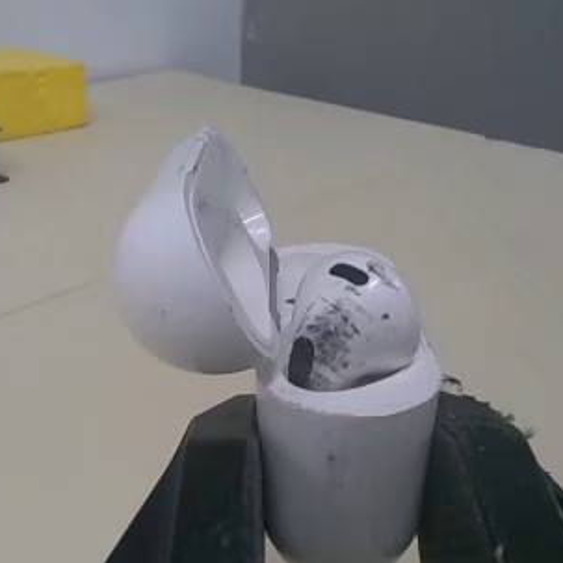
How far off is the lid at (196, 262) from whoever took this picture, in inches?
Close to 2.8 in.
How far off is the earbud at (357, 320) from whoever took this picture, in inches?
Close to 3.0 in.
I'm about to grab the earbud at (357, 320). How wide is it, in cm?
Looks like 1.4 cm.
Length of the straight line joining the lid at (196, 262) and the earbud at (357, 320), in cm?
It's about 1.8 cm.
